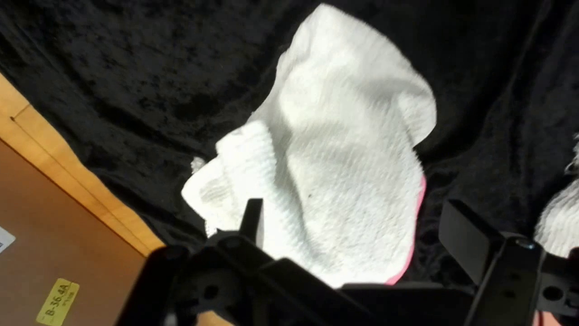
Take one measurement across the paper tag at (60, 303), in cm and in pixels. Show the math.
Actual span ≈ 2.6 cm
Endpoints: (47, 298), (69, 308)
Span in pixels = √((69 − 47)² + (308 − 298)²) = 24 px
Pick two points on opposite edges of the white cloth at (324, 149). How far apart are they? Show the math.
Actual span ≈ 15.8 cm
Endpoints: (262, 104), (415, 216)
Span in pixels = √((415 − 262)² + (216 − 104)²) = 190 px
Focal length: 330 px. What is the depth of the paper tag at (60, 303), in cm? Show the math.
Depth = focal length × actual span ÷ span in pixels = 330 × 2.6 ÷ 24 = 35.8 cm
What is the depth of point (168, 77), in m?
0.312
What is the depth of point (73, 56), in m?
0.320
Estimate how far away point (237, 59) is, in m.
0.289
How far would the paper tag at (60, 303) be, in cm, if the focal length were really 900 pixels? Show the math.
Depth = focal length × actual span ÷ span in pixels = 900 × 2.6 ÷ 24 = 97.5 cm
